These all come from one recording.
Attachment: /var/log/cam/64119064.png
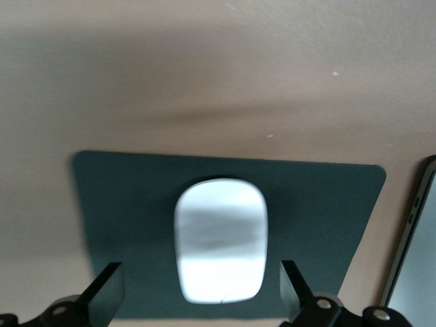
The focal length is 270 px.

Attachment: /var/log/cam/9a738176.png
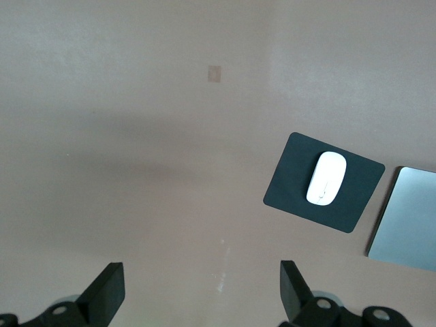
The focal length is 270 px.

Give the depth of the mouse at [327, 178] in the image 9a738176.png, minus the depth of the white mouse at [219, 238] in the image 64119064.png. 14 inches
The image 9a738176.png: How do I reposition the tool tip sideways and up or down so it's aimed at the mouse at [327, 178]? 9 inches right, 0 inches up
